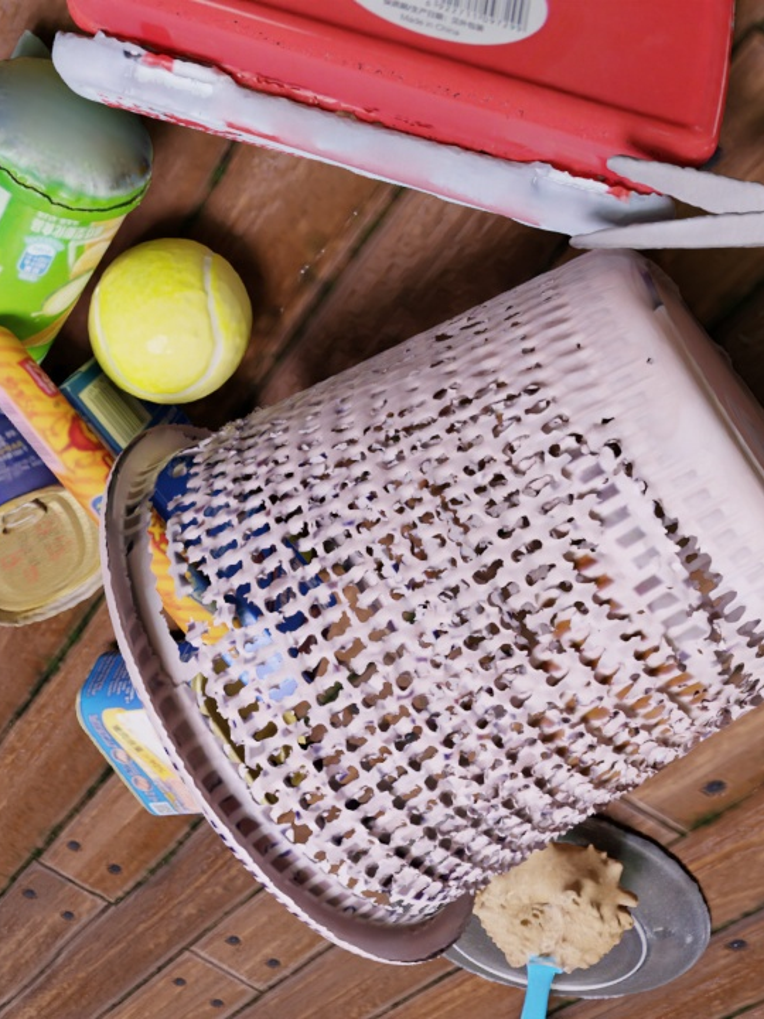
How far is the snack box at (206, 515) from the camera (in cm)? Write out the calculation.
Opposite edges: (87, 363), (234, 697)
Real size ~ 15.4 cm
Apparent size = sqrt((234 - 87)**2 + (697 - 363)**2) = 365 px
Focal length ~ 1300 px
Distance = focal length * real size / apparent size = 1300 * 15.4 / 365 = 54.8 cm
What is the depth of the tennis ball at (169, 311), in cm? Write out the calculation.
Opposite edges: (173, 238), (173, 405)
Real size ~ 6.6 cm
Apparent size = 405 - 238 = 167 px
Distance = focal length * real size / apparent size = 1300 * 6.6 / 167 = 51.4 cm
